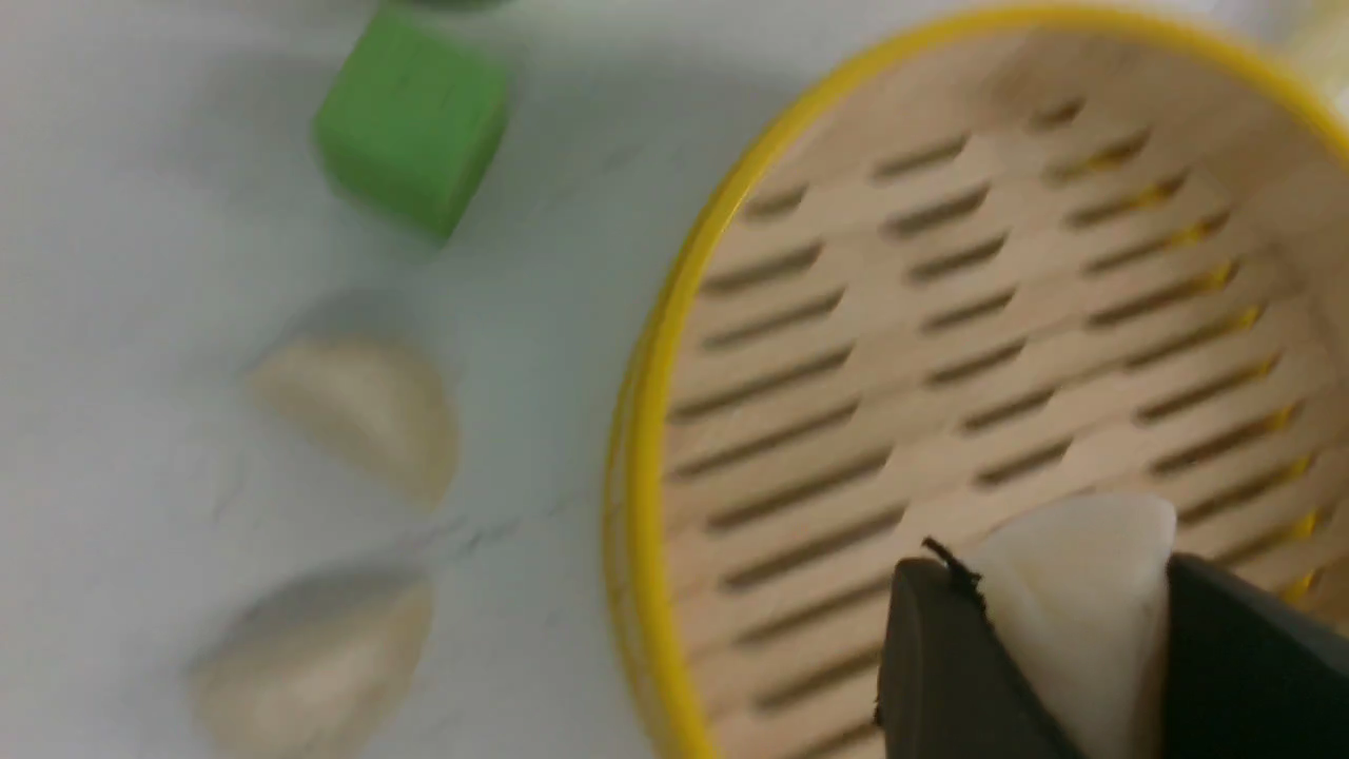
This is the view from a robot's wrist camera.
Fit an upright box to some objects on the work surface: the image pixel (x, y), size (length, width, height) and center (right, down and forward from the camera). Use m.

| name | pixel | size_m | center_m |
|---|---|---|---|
| green block | [410, 125] | [0.040, 0.039, 0.036] | [-0.069, -0.065, 0.261] |

